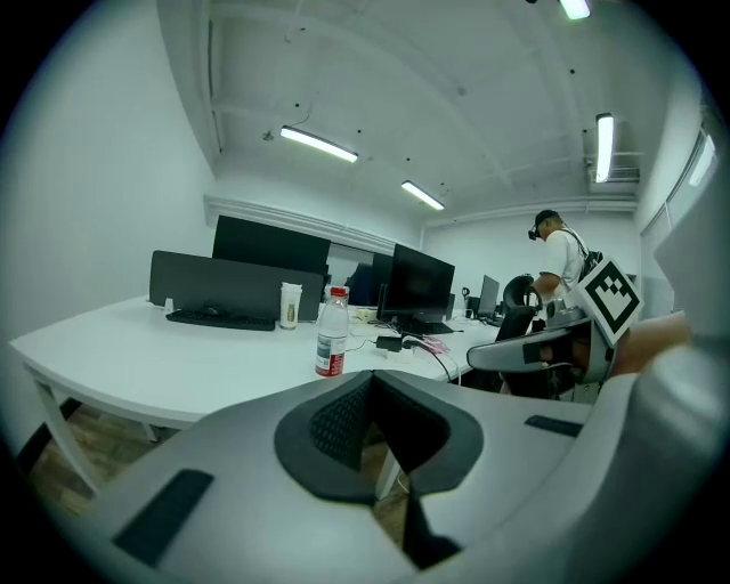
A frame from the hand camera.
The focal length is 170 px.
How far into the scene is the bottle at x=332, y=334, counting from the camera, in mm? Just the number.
343

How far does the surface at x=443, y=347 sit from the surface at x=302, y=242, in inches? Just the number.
34.6

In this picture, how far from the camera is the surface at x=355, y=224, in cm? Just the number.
376.3

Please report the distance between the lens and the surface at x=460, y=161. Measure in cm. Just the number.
257.5

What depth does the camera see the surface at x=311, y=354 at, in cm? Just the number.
51.5

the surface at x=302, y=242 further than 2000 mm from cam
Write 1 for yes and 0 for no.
0

